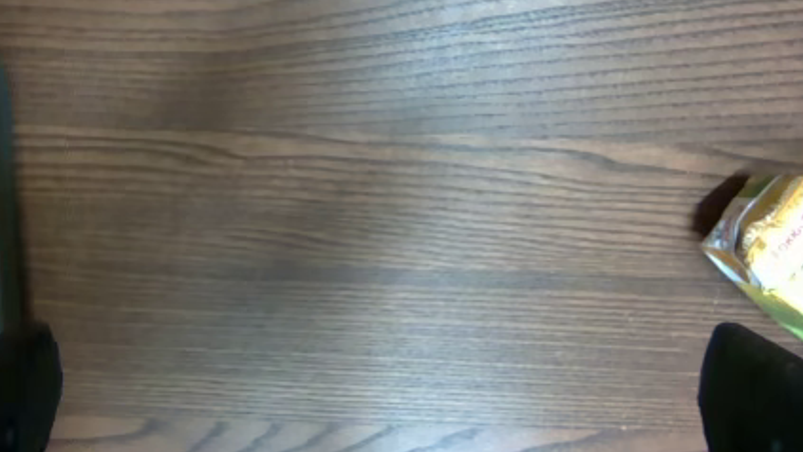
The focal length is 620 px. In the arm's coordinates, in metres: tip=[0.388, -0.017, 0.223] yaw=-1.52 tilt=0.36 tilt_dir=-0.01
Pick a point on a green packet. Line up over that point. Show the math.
Green packet: pixel (800, 257)
Going straight down, the gripper lands at: (358, 160)
Gap right in the picture ≈ 0.201 m
Gap up in the picture ≈ -0.035 m
Picture right, in the arm's axes = (cos(yaw), sin(yaw)) = (cos(-1.52), sin(-1.52)) = (0.051, -0.999)
Picture up, in the arm's axes = (-sin(yaw), cos(yaw)) = (0.999, 0.051)
Move = gap right × picture right + gap up × picture up = 0.201 × (0.051, -0.999) + (-0.035) × (0.999, 0.051) = (-0.025, -0.203) m
Target = tip + move = (0.388, -0.017) + (-0.025, -0.203) = (0.363, -0.220) m
Length of the move = √((-0.025)² + (-0.203)²) = 0.205 m
Already lined up (within 0.02 m)? 0.205 ≥ 0.02, so no
